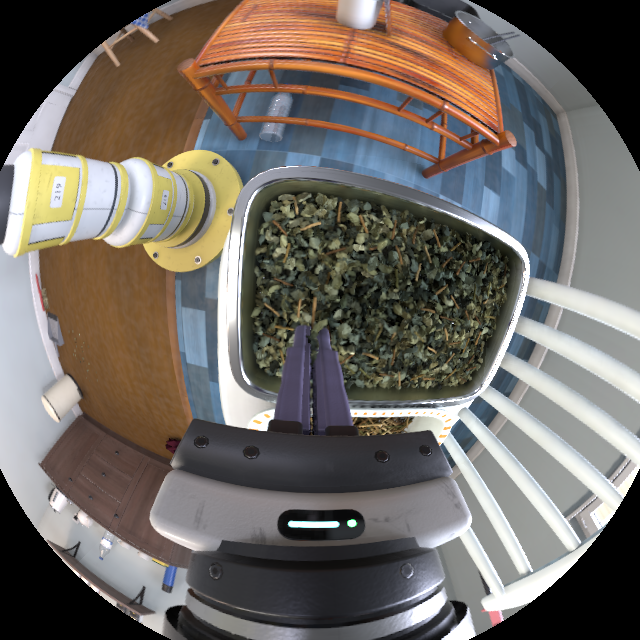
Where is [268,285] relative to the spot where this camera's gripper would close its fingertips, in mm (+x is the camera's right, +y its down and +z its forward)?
(-40, -44, 20)

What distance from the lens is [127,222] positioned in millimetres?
265

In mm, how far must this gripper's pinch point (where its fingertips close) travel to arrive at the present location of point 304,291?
43

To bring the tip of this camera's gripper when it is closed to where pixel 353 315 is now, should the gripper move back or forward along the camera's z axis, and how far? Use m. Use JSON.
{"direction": "forward", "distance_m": 0.045}

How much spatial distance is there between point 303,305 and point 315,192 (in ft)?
0.338

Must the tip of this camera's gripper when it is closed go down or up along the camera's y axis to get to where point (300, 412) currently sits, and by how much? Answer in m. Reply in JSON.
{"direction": "down", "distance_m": 0.024}

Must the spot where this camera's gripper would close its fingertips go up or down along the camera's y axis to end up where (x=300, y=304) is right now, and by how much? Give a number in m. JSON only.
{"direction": "up", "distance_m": 0.026}

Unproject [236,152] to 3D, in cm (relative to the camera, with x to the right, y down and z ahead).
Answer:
(-26.9, -54.0, 49.8)

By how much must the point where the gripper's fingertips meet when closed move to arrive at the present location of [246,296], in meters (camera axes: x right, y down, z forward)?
(-0.057, -0.033, 0.010)

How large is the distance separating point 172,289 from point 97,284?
0.529m

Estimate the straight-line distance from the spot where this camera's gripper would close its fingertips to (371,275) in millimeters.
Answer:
72

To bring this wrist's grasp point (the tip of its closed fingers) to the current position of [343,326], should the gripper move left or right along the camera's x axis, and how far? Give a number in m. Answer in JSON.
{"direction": "right", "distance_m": 0.028}

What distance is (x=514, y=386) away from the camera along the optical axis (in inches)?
37.19

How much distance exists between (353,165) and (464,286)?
56.6 cm

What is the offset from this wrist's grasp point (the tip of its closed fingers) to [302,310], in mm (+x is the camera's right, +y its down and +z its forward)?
(-10, -22, 36)

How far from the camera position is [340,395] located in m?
0.091

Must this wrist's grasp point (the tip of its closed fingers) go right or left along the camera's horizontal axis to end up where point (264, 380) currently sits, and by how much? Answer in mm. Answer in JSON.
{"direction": "left", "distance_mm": 52}

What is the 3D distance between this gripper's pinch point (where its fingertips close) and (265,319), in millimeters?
56

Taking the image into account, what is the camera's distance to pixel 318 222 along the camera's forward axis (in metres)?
0.162

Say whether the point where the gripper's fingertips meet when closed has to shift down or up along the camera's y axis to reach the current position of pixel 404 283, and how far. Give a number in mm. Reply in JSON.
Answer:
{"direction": "up", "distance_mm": 47}
